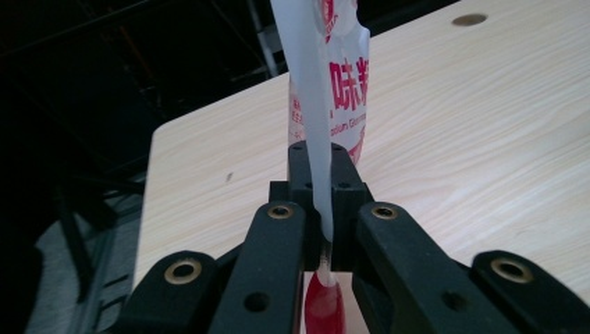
Q1. Identify whichever of point x=299, y=68 and point x=20, y=81 lies farther from the camera.
A1. point x=20, y=81

Q2. How far away from the viewer does point x=110, y=116 sit? Measure in centimetres. Digits only.
A2. 128.2

Q3. Where along the depth axis is point x=166, y=105, counting from the camera? Measure in centimetres. Digits only.
A3. 169.8

Q4. Can you tell how far point x=464, y=73 is from the camera? Measure in centimetres. Digits only.
A4. 38.2

Q5. Camera-wise, point x=473, y=34 or point x=265, y=252, which is closer?
A5. point x=265, y=252

Q6. What's the 3D distance point x=166, y=105 to point x=110, y=116? Measure in centimetres. Digits only.
A6. 44.1

Q7. Point x=20, y=81 to point x=464, y=73, how far? Measure in centimetres. Digits only.
A7. 136.9

